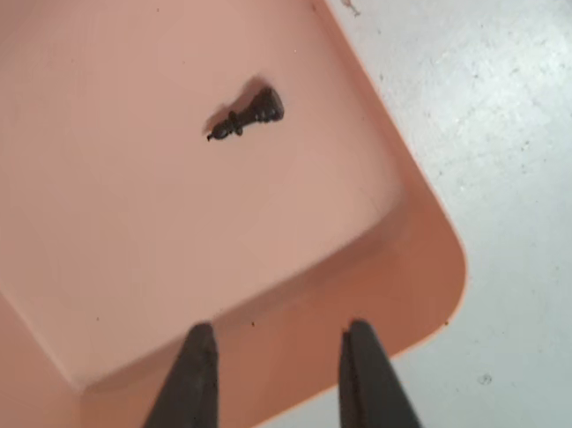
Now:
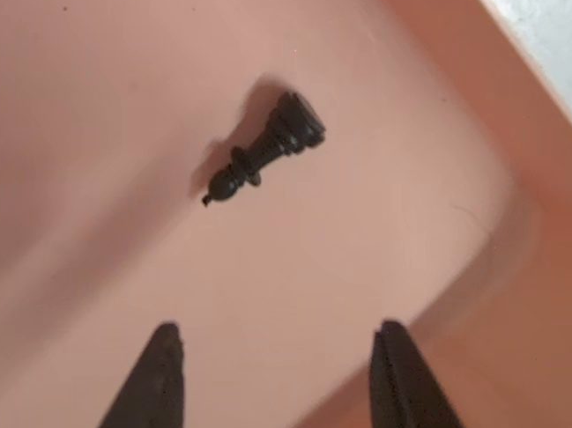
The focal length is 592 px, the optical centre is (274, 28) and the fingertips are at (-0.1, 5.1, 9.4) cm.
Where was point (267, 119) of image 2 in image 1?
[253, 99]
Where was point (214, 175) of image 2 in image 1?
[216, 124]
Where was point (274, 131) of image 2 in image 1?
[254, 107]
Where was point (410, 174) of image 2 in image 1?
[335, 159]
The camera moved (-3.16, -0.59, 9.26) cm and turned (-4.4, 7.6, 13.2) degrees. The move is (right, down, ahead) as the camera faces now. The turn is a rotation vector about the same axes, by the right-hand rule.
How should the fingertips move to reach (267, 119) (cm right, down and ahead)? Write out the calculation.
Match in image 1: (253, 99)
Lens distortion: small
Corrected for the turn = (253, 99) rotated by (4.4, -7.6, -13.2) degrees = (186, 66)
Parallax in x = 186 - 267 = -81 px
Pixels from centre = 186 - 274 = -88 px
Depth = (focal length · move right - pixels from centre · move ahead) / parallax = (592 · (-3.16) - (-88) · 9.26) / (-81) = (-1870.72 - (-814.88)) / (-81) = -1055.84 / (-81) = 13.0 cm
Right of the camera = (x - centre x) · depth / focal length = (267 - 274) · 13.0 / 592 = -0.2 cm
Down from the camera = (y - centre y) · depth / focal length = (119 - 28) · 13.0 / 592 = 2.0 cm
From the fingertips = (right, down, depth) - fingertips = (-0.2, 2.0, 13.0) - (-0.1, 5.1, 9.4) = (-0.1, -3.1, 3.6) cm
Between the fingers? no
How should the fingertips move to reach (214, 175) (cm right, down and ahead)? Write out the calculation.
Match in image 1: (216, 124)
Lens distortion: small
Corrected for the turn = (216, 124) rotated by (4.4, -7.6, -13.2) degrees = (156, 99)
Parallax in y = 99 - 175 = -76 px
Pixels from centre = 99 - 28 = 71 px
Depth = (focal length · move down - pixels from centre · move ahead) / parallax = (592 · (-0.59) - 71 · 9.26) / (-76) = (-349.28 - 657.46) / (-76) = -1006.74 / (-76) = 13.2 cm
Right of the camera ≈ -1.4 cm
Down from the camera ≈ 3.1 cm
From the fingertips = (right, down, depth) - fingertips = (-1.4, 3.1, 13.2) - (-0.1, 5.1, 9.4) = (-1.3, -2.0, 3.8) cm
Between the fingers? no
